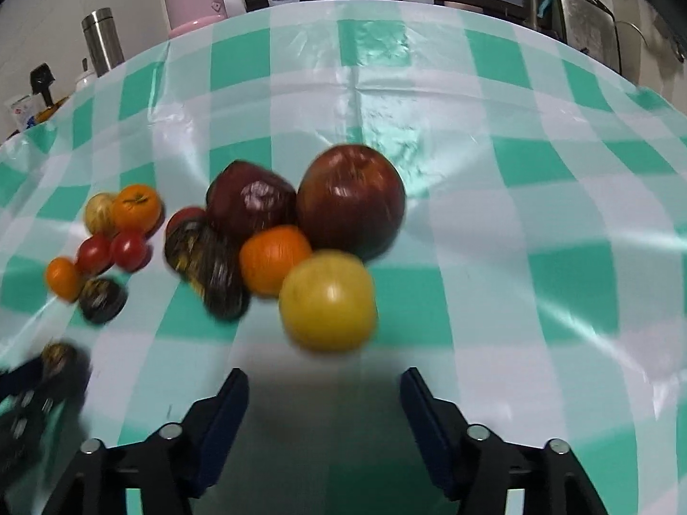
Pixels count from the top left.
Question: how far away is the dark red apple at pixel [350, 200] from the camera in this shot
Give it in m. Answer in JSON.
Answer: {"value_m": 0.139}

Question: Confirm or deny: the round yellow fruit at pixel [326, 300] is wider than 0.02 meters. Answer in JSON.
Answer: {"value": true}

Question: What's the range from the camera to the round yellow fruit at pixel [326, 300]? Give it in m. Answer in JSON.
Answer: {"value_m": 0.113}

